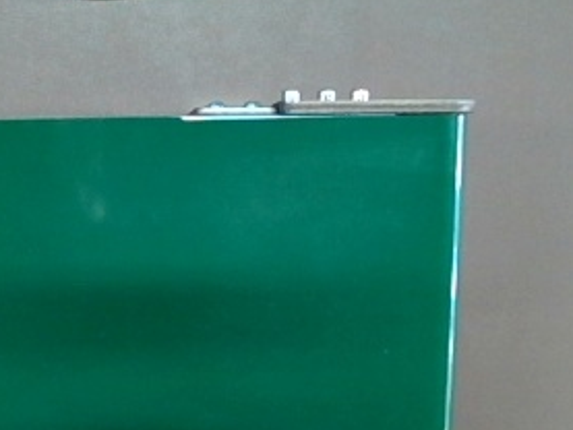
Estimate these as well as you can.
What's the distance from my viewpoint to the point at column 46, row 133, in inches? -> about 12.5 in
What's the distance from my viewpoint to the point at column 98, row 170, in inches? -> about 12.6 in
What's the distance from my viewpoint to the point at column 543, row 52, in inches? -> about 16.3 in
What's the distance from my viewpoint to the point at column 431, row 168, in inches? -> about 13.5 in
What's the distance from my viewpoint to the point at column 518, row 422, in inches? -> about 17.1 in
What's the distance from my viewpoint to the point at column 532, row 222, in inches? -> about 16.7 in
